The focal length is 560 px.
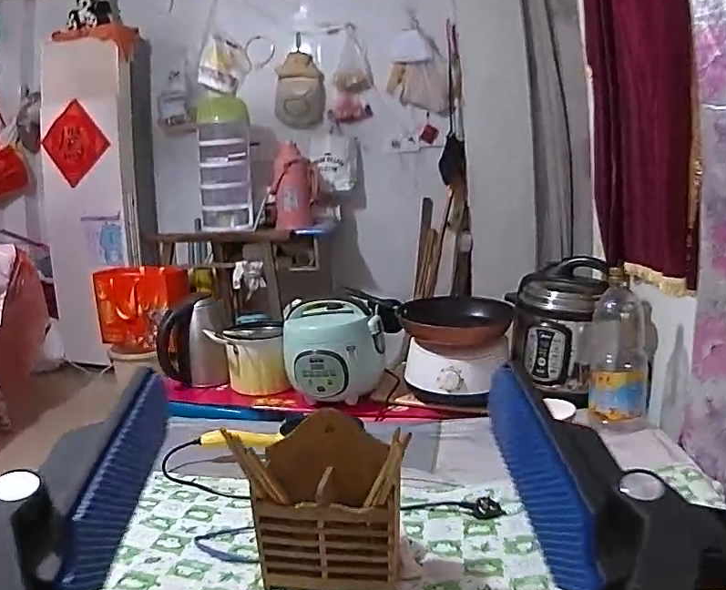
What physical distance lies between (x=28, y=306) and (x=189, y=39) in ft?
5.227

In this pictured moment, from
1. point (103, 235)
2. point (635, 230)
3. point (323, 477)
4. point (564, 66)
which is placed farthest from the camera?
point (103, 235)

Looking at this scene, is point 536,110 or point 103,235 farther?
point 103,235

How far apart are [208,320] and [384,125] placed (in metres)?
1.626

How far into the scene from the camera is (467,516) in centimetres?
68.6

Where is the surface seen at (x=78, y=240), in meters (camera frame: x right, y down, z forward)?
(-1.435, -0.247, 2.575)

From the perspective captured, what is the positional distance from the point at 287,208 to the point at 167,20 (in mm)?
1310

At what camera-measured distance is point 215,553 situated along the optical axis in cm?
60.4

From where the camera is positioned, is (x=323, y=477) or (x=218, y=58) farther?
(x=218, y=58)

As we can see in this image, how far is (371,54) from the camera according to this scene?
8.248ft

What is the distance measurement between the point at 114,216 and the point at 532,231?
6.475ft

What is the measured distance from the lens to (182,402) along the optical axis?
123.4 centimetres

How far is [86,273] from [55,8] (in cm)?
162.6

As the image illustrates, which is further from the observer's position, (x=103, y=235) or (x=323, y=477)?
(x=103, y=235)

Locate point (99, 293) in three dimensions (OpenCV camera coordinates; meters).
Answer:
(-1.133, 0.015, 2.241)

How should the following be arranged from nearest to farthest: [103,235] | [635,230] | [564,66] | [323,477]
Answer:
[323,477] < [635,230] < [564,66] < [103,235]

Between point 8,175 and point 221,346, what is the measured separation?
2250mm

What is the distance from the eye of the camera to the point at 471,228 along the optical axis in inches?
97.80

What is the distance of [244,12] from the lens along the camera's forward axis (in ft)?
8.334

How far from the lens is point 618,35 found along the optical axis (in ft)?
3.528

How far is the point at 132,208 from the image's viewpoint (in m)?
2.575

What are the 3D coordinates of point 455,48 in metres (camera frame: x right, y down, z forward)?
(0.452, -1.148, 2.438)

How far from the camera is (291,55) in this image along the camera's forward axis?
254.6cm
